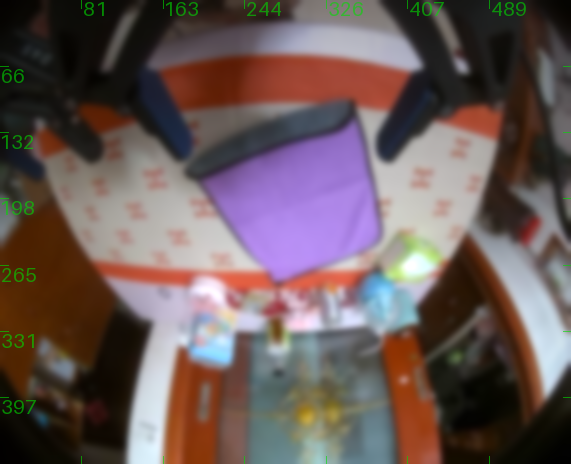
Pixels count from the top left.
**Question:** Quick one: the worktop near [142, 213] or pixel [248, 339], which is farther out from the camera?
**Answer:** Looks like pixel [248, 339].

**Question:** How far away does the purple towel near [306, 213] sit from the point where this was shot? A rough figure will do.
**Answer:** Close to 41 cm.

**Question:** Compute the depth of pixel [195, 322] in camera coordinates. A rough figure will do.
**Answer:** I'd say 44 cm.

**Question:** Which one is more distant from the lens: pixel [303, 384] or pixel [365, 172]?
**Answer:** My answer is pixel [303, 384].

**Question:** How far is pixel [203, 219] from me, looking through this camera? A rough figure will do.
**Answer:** Somewhere near 43 cm.

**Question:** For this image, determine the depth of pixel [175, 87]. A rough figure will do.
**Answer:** 27 cm or so.

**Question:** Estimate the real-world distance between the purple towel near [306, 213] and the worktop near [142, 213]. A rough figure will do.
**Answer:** Around 36 cm.

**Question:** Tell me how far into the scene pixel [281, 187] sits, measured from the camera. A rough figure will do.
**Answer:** It's about 38 cm away.

